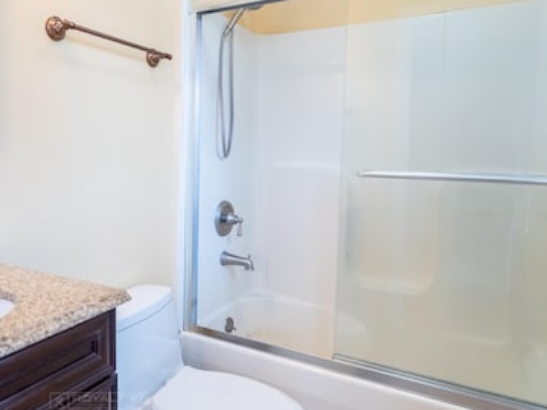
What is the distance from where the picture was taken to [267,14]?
2.48 metres

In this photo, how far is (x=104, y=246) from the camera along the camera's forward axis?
1.45 meters

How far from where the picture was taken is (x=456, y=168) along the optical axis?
216cm

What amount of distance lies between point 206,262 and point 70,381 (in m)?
1.27

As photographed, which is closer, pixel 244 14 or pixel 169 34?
pixel 169 34

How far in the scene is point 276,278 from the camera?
256 centimetres

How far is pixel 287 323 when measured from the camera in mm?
2474

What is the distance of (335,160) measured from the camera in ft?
7.88

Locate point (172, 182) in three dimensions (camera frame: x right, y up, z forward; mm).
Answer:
(-451, 102, 1830)

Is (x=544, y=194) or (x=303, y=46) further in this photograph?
(x=303, y=46)

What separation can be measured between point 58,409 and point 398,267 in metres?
1.83

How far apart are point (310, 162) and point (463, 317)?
1.04 metres

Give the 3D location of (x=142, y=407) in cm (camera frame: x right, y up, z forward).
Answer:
(-42, -64, 134)

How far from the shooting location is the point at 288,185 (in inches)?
99.2

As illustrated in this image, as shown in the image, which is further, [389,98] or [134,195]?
[389,98]

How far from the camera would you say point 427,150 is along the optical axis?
7.17 ft

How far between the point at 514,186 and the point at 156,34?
1.66 metres

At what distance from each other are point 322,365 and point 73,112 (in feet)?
4.19

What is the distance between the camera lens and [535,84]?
79.6 inches

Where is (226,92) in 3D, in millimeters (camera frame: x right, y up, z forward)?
(-257, 593, 2195)

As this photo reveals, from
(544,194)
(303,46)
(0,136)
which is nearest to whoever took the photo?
(0,136)

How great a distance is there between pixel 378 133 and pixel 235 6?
0.94 metres

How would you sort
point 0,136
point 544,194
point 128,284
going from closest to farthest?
point 0,136 → point 128,284 → point 544,194
